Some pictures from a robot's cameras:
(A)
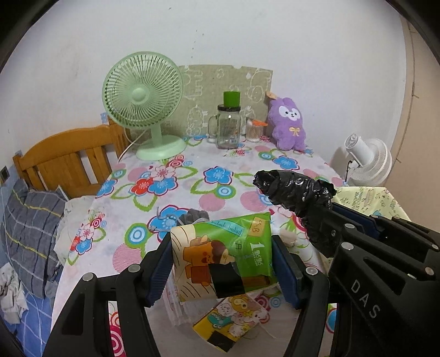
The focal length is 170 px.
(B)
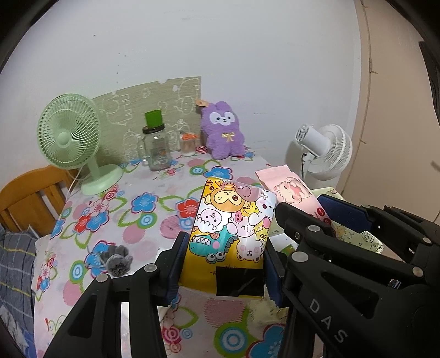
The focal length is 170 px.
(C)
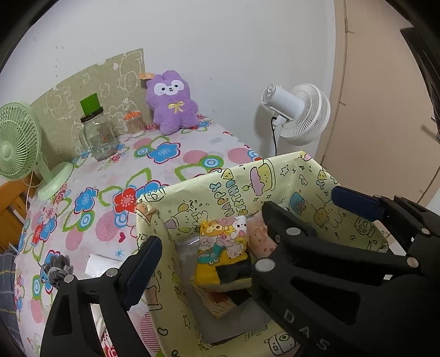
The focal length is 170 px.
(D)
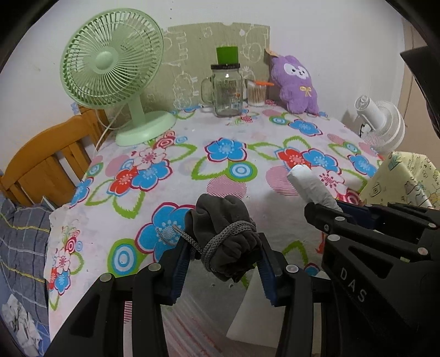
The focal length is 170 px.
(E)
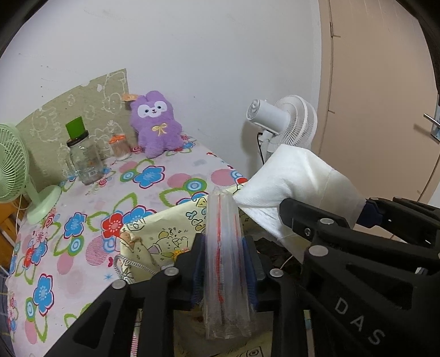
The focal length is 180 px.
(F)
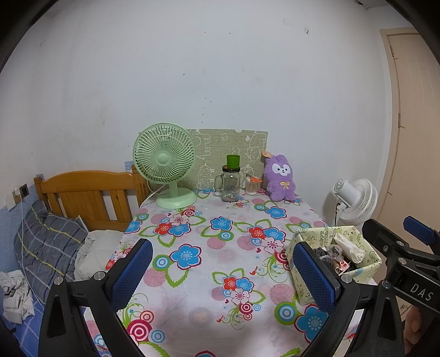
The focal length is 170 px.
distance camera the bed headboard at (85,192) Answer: about 70.6 centimeters
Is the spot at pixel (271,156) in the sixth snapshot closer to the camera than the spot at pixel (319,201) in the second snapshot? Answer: no
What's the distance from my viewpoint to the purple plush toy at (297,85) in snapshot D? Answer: about 37.7 centimeters
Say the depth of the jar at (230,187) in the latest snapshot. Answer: about 66.8 centimeters
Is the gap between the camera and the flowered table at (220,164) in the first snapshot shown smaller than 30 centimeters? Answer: no
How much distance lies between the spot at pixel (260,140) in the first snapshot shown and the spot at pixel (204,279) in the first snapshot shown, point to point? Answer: about 59.4 centimeters
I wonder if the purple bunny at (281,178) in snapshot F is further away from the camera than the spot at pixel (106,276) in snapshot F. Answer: yes
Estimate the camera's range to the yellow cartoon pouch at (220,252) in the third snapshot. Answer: about 15.0 centimeters
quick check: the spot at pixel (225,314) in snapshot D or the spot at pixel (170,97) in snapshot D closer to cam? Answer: the spot at pixel (225,314) in snapshot D
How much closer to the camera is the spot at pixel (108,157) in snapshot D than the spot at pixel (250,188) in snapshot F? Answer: 42.9 centimeters
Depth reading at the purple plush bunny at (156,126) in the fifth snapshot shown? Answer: about 45.2 centimeters
